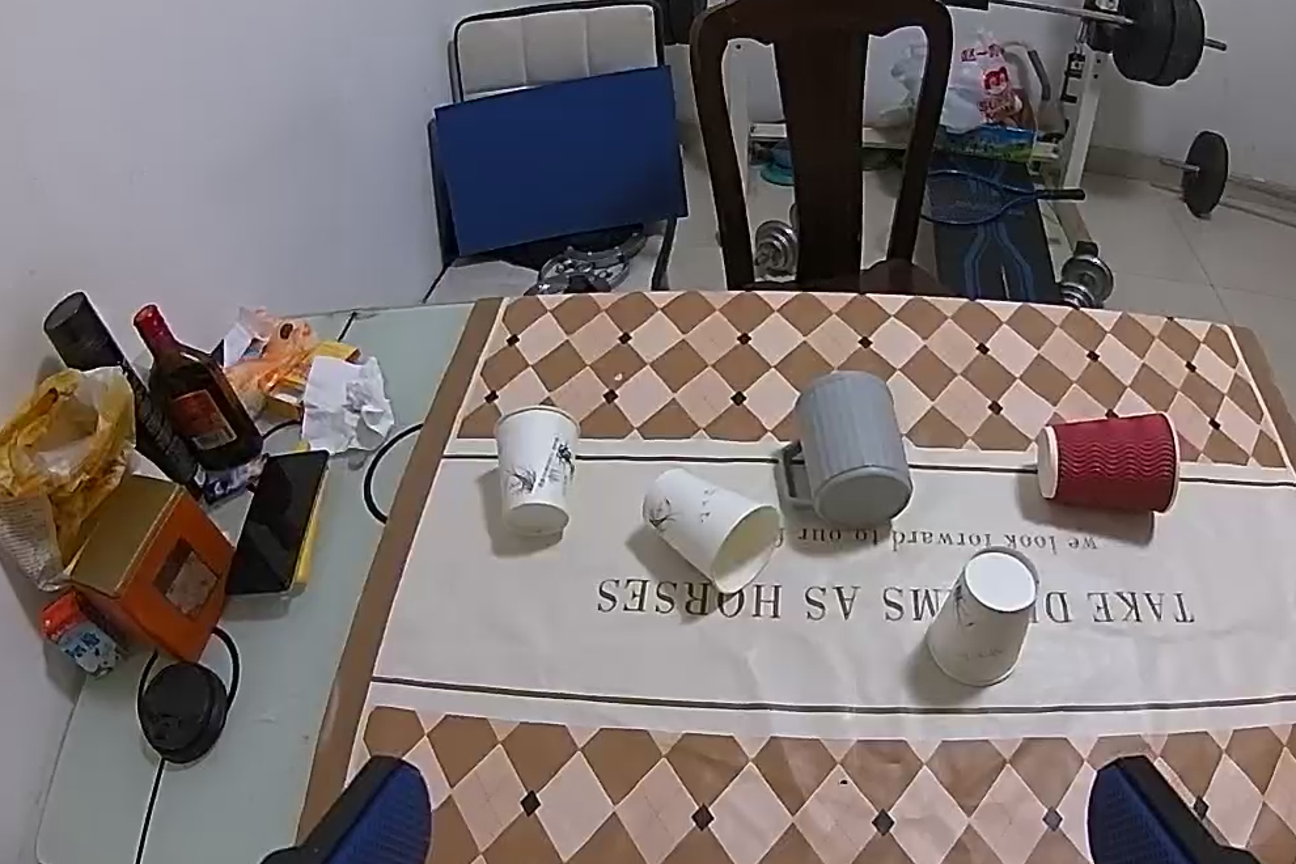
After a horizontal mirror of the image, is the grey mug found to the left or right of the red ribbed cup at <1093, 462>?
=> right
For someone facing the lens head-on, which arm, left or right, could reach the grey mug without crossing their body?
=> left
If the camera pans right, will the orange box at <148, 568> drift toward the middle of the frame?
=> no
